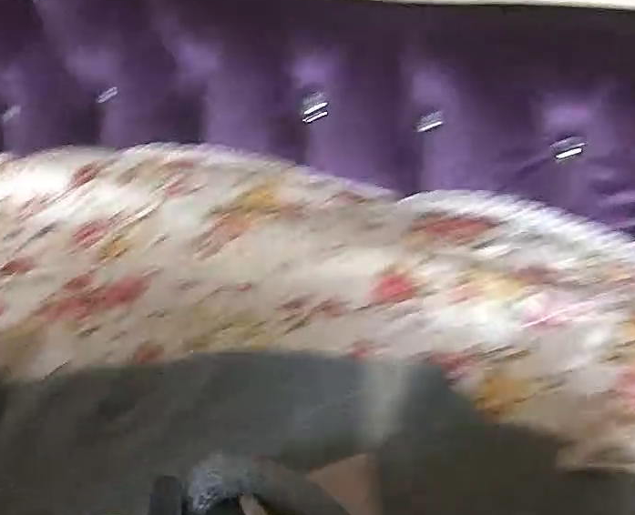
Seen from the camera, of point column 590, row 154 and point column 72, row 398 the further one is point column 590, row 154.
In camera coordinates, point column 496, row 190 has a depth of 16.5 in.
Between point column 393, row 393 and point column 608, row 302, the more distant from the lens is point column 608, row 302.
Judging by eye, point column 557, row 311 is 12.6 in from the camera.
As the crow flies, point column 496, row 190 to point column 590, row 154 is 2.6 in.
